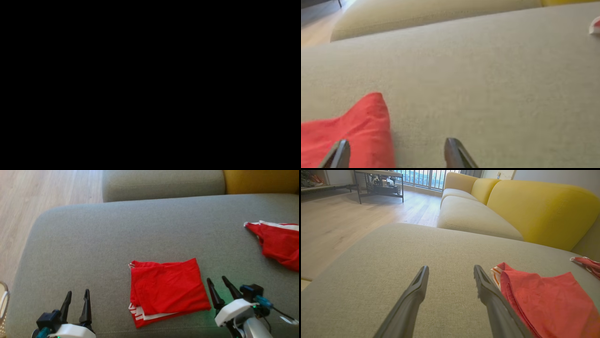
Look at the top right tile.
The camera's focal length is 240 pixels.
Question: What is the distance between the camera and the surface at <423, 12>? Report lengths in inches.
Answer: 23.9 inches.

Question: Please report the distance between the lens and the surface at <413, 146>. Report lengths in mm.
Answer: 189 millimeters.

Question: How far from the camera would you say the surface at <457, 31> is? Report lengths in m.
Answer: 0.365 meters.

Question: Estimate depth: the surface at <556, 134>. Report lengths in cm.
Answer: 19.3 centimeters.

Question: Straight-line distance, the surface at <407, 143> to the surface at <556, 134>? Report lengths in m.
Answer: 0.111 meters.

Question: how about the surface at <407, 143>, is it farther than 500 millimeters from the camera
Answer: No.

